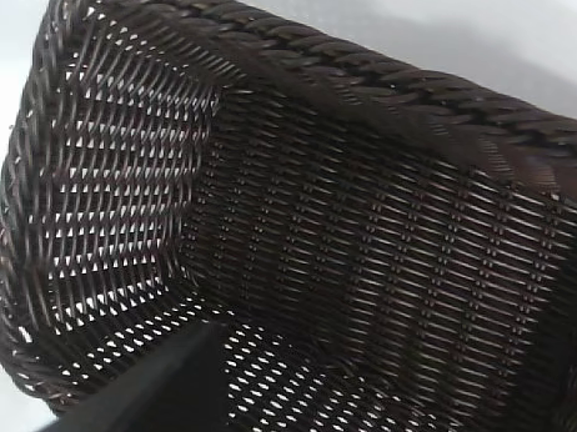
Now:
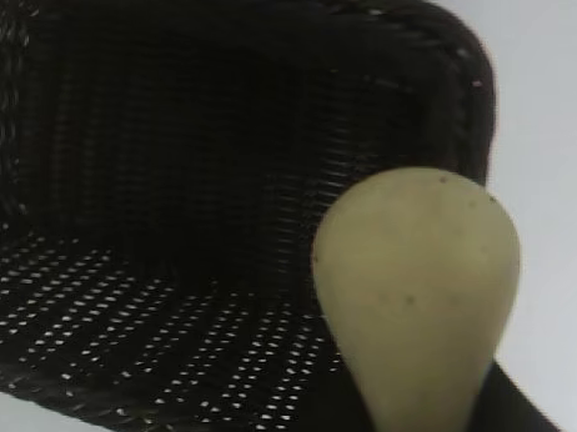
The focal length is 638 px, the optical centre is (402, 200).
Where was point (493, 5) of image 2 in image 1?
hidden
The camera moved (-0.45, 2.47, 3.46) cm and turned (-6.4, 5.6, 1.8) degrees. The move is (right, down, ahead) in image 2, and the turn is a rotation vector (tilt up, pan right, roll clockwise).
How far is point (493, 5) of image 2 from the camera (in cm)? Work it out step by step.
Same point in image 1: hidden, so can't triangulate
Depth by eye ≈ 28.9 cm
